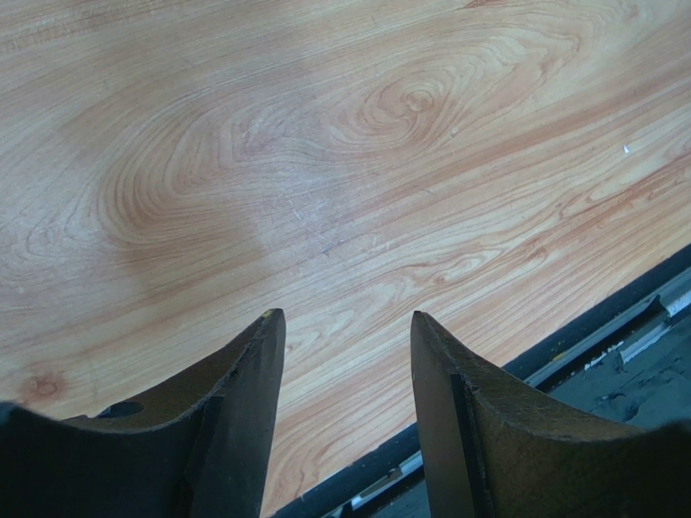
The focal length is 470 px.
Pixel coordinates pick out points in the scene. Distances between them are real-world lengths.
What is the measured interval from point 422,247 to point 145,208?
13.3cm

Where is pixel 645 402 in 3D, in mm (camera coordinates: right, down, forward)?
(231, 110, 352)

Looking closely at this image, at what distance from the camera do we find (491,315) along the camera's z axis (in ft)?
0.895

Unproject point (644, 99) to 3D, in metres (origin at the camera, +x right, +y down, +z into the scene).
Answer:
(0.188, -0.100, 0.290)

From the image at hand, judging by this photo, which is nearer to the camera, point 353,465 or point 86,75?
point 86,75

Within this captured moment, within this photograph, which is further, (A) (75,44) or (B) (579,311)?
(B) (579,311)

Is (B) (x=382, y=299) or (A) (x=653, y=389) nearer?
(B) (x=382, y=299)

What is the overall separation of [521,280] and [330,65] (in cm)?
16.5

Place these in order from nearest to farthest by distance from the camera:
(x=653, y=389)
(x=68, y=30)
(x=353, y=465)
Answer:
(x=68, y=30) → (x=353, y=465) → (x=653, y=389)

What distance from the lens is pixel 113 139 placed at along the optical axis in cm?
17.3

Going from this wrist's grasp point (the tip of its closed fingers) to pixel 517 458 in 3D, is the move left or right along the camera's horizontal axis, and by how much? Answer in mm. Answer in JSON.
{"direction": "right", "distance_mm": 20}

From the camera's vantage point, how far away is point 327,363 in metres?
0.232

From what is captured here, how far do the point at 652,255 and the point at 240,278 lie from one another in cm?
29.1

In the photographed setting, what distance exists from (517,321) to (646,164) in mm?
139

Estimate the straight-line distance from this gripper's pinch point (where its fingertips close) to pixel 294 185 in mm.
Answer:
81

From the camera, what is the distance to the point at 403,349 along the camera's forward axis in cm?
25.0

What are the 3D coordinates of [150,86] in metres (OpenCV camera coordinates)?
(-0.073, -0.064, 0.175)

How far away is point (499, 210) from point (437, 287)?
0.056 meters

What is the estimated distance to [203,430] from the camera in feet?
0.218

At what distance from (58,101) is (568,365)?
324 mm

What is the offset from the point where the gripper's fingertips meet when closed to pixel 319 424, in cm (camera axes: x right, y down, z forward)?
(-1.4, 6.4, 8.8)

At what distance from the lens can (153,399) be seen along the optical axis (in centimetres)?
7.9

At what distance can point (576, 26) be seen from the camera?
256mm

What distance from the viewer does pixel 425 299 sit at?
25.0 cm

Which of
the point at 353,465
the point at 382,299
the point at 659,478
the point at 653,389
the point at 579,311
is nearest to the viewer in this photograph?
the point at 659,478

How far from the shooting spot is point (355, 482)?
269mm

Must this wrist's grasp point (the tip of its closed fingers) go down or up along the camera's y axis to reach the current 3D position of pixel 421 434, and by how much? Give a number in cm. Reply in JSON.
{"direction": "down", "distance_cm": 2.7}
